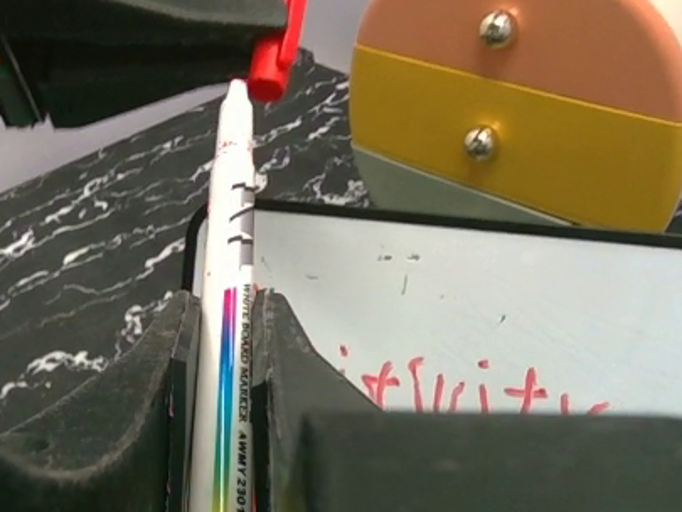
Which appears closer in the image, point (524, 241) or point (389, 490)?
point (389, 490)

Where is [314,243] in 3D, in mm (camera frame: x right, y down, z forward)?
(-12, -6, 316)

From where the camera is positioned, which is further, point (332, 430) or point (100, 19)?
point (100, 19)

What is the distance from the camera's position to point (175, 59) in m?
0.209

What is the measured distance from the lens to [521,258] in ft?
0.980

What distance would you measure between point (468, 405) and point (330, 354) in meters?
0.060

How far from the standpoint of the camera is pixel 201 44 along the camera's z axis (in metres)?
0.206

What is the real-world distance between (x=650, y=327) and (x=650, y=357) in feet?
0.038

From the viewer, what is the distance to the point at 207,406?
0.385 ft

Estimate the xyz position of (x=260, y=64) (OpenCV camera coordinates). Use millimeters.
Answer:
(-22, -53, 197)

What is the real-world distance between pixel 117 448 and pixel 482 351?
0.817ft

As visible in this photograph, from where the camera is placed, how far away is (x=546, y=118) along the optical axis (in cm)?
44.3

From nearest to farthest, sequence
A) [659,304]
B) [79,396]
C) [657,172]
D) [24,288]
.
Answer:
[79,396]
[659,304]
[657,172]
[24,288]

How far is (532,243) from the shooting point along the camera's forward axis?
297mm

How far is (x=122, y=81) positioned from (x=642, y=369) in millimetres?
218

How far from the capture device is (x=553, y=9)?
0.411 meters

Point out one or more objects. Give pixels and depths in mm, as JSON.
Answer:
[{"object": "white marker", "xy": [229, 317], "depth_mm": 131}, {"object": "red marker cap", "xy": [277, 39], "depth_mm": 202}]

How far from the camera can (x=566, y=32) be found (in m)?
0.413
